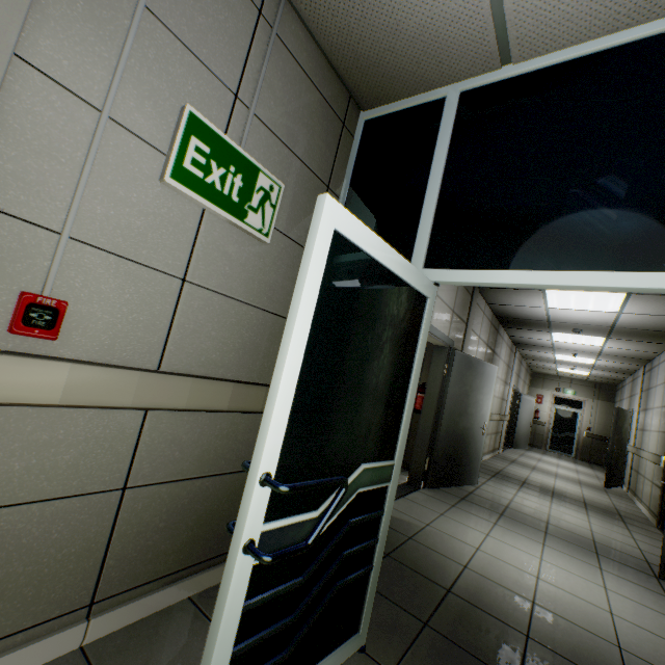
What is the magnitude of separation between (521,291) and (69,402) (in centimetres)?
593

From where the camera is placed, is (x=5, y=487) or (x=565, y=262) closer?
(x=5, y=487)

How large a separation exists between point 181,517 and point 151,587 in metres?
0.33

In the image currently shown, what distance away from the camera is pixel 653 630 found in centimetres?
253

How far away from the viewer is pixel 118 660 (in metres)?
1.38

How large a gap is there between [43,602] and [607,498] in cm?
953

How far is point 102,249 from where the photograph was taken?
130 cm

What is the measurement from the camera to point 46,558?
1.28 meters

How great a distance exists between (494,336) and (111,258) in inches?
303

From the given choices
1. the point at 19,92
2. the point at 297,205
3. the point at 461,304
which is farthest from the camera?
the point at 461,304

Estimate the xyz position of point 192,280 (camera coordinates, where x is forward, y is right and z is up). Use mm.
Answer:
(1616, -679, 255)

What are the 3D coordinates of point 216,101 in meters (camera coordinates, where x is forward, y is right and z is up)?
(1.60, -0.56, 1.11)

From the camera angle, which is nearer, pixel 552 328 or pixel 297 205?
pixel 297 205

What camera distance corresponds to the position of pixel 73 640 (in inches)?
54.1

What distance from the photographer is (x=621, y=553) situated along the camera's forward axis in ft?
13.2

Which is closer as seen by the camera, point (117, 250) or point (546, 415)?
point (117, 250)

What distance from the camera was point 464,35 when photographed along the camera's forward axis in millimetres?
1811

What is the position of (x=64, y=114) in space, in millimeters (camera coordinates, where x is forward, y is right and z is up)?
(1164, -937, 762)

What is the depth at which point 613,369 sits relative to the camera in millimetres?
10195

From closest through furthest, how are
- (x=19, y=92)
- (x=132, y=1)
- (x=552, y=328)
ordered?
(x=19, y=92) < (x=132, y=1) < (x=552, y=328)

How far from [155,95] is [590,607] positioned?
4.41 metres

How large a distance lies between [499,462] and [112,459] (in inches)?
361

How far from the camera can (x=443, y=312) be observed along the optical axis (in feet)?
15.0
